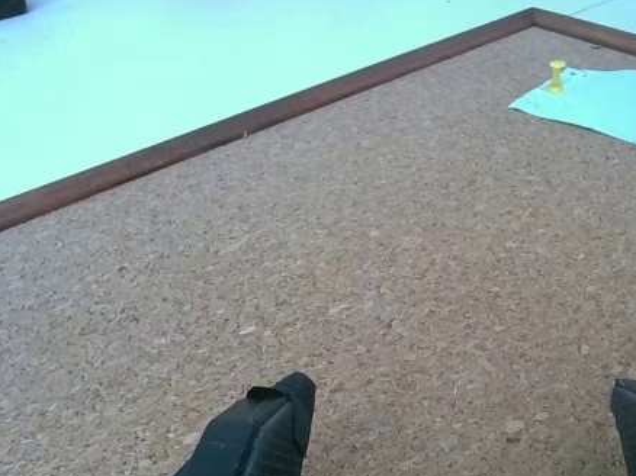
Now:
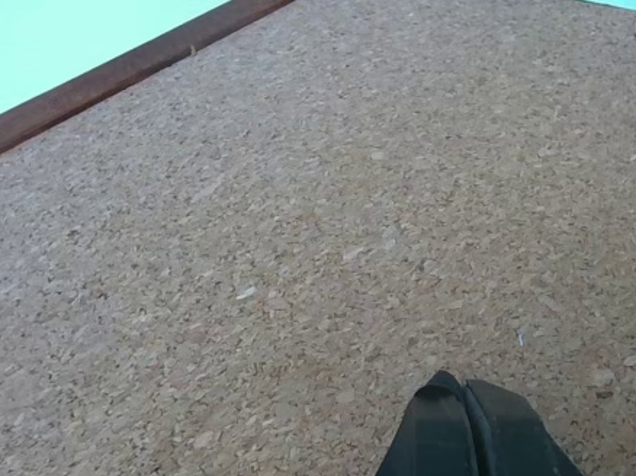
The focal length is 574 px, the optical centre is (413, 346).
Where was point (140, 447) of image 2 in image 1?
[141, 438]
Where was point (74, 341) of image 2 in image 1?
[106, 352]
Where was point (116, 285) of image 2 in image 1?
[147, 312]
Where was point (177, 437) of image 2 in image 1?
[171, 434]
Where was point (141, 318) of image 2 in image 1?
[161, 340]
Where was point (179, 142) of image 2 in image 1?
[219, 206]
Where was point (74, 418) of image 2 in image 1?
[95, 411]
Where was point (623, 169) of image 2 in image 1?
[571, 264]
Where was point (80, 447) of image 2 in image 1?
[95, 433]
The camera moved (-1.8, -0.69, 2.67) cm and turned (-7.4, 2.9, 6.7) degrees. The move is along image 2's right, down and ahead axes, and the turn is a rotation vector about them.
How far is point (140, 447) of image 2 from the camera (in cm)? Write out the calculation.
Same point in image 1: (141, 438)
Lens distortion: small
With the camera's turn undone = (141, 438) rotated by (7.4, -2.9, -6.7) degrees = (118, 398)
Disparity in y = 398 − 447 = -49 px
Pixels from centre = 398 − 346 = 52 px
Depth = (focal length × move down − pixels from centre × move ahead) ÷ disparity = (574 × (-0.69) − 52 × 2.67) ÷ (-49) = (-396.06 − 138.84) ÷ (-49) = -534.9 ÷ (-49) = 10.9 cm
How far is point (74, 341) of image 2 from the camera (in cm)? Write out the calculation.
Same point in image 1: (106, 352)
Lens distortion: small
With the camera's turn undone = (106, 352) rotated by (7.4, -2.9, -6.7) degrees = (65, 316)
Disparity in y = 316 − 341 = -25 px
Pixels from centre = 316 − 346 = -30 px
Depth = (focal length × move down − pixels from centre × move ahead) ÷ disparity = (574 × (-0.69) − (-30) × 2.67) ÷ (-25) = (-396.06 − (-80.1)) ÷ (-25) = -315.96 ÷ (-25) = 12.6 cm
